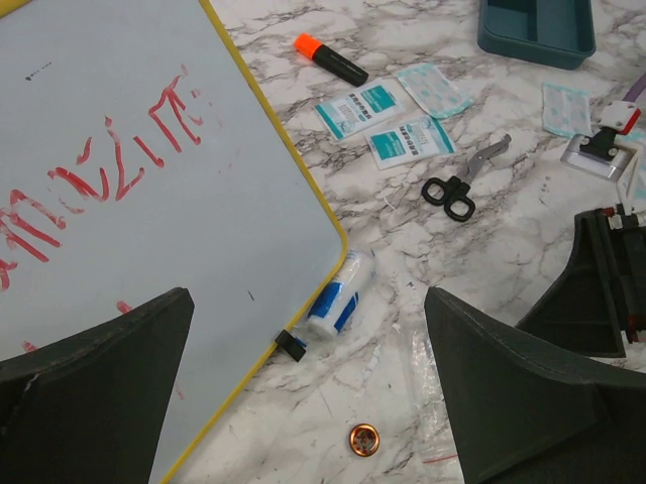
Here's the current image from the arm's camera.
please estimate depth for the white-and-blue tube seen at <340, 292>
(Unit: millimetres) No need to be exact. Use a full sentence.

The distance from the camera to the white-and-blue tube seen at <340, 292> comes out to 359 millimeters.

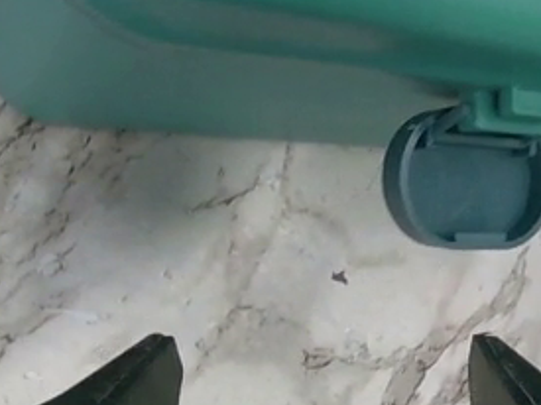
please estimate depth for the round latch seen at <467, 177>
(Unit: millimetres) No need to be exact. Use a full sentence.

The distance from the camera to the round latch seen at <467, 177> comes out to 188 millimeters.

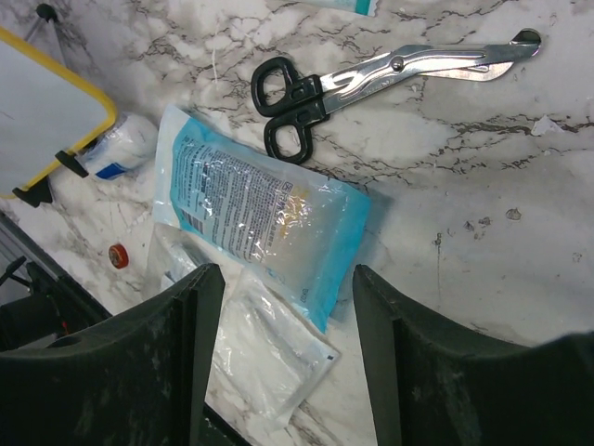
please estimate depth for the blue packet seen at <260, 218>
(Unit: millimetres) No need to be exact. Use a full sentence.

The distance from the camera to the blue packet seen at <260, 218> comes out to 223 millimeters.

